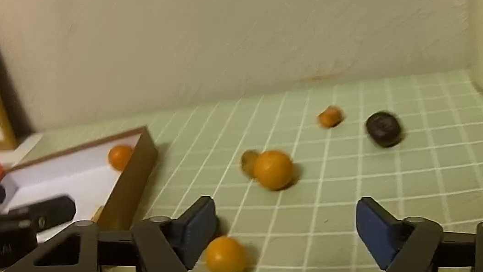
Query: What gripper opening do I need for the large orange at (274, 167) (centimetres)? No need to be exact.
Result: 4 cm
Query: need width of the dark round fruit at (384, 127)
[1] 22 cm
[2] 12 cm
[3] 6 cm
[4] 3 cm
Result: 4
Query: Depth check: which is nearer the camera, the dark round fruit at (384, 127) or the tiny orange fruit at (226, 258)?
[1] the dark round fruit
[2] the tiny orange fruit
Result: 2
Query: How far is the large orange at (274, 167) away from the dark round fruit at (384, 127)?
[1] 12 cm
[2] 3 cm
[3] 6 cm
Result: 1
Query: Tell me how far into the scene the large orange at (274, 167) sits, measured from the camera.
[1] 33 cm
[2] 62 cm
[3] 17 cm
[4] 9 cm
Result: 1
